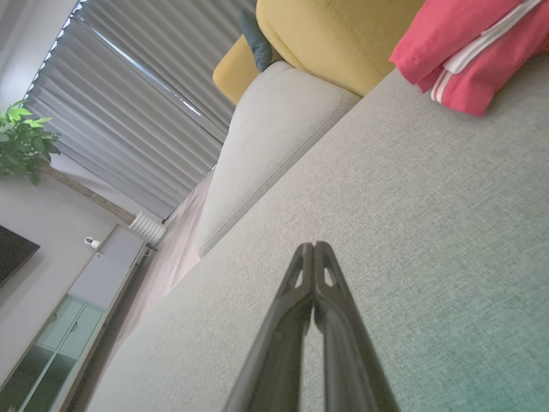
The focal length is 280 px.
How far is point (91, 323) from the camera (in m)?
2.155
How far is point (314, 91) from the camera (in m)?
0.722
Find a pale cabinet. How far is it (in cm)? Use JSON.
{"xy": [59, 320], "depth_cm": 200.9}
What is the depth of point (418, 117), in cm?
24.6
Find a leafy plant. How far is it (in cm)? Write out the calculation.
Pixel: (10, 140)
Edges: (3, 111), (22, 179)
Size in pixels = √((22 - 3)² + (179 - 111)²) = 71 px
Real size ≈ 68.0 cm
Distance = focal length × real size / size in pixels = 280 × 68.0 / 71 = 268.2 cm
